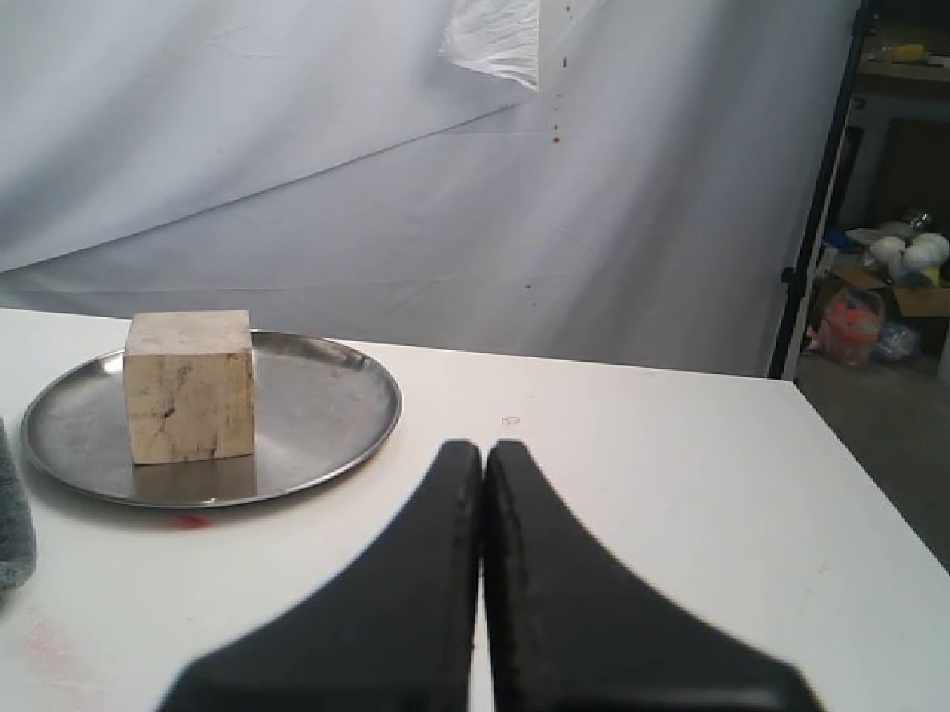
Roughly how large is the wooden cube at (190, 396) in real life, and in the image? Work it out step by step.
Physical size: about 10.8 cm
Endpoints: (185, 311), (194, 461)
Size in pixels = sqrt((194 - 185)^2 + (461 - 311)^2) = 150 px
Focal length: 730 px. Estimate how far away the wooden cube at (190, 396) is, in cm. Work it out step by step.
Depth = focal length * physical size / size in pixels = 730 * 10.8 / 150 = 52.6 cm
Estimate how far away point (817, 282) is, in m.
2.91
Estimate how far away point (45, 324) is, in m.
0.69
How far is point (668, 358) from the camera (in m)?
1.32
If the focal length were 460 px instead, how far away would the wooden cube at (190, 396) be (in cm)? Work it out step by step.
Depth = focal length * physical size / size in pixels = 460 * 10.8 / 150 = 33.1 cm
